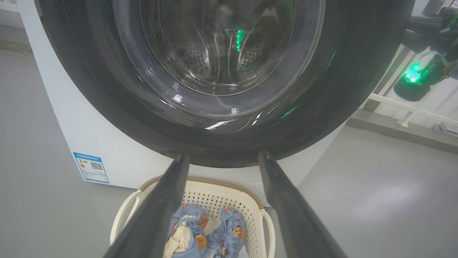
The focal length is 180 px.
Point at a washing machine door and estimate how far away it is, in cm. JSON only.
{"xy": [107, 90], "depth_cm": 28.8}
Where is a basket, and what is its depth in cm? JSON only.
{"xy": [250, 204], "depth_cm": 44.2}
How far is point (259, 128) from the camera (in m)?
0.33
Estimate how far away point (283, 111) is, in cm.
31.1
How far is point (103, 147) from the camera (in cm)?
39.7
